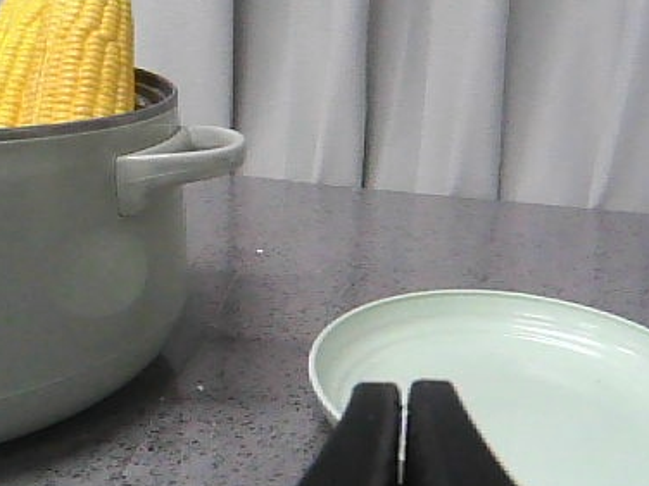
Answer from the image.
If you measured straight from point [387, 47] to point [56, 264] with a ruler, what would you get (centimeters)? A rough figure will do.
Estimated: 51 cm.
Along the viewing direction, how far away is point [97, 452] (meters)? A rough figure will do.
I'd say 0.37 m.
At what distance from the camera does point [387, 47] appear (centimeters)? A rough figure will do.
Approximately 78 cm.
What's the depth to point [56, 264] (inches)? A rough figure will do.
13 in.
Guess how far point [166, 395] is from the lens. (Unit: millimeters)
415 mm.
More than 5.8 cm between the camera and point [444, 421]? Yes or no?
Yes.
